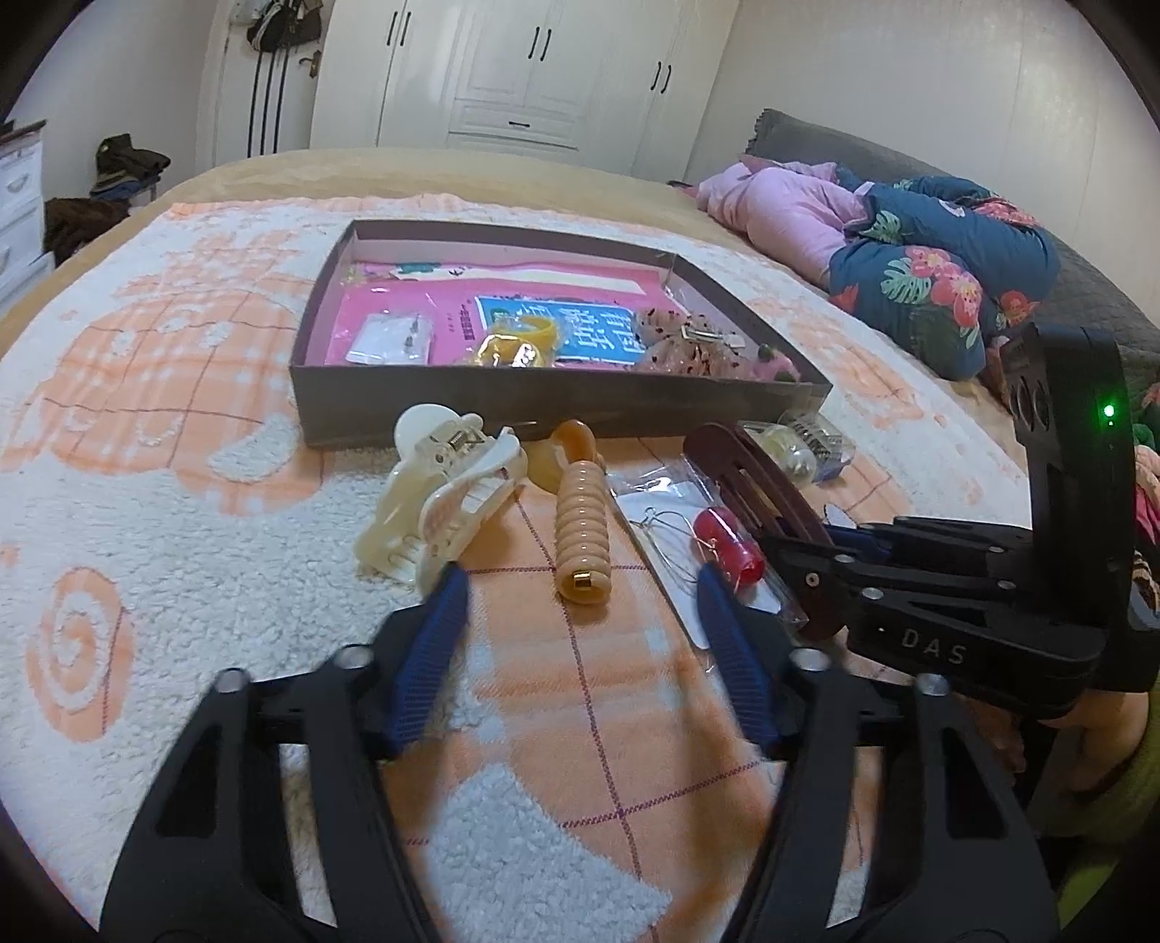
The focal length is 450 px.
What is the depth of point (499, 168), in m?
0.950
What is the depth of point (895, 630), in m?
0.093
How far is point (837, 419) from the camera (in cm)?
29.9
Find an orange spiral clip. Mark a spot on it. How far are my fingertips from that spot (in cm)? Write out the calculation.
Where the fingertips would meet: pixel (578, 579), depth: about 13.1 cm
Orange spiral clip: pixel (581, 502), depth: about 15.3 cm
Ahead = object depth - fingertip depth = 15.3 - 13.1 = 2.2 cm
Right of the fingertips: about 0.1 cm
Down from the fingertips: about -2.1 cm
Distance = sqrt(ahead^2 + right^2 + down^2) = sqrt(2.2^2 + 0.1^2 + (-2.1)^2) = 3.0 cm
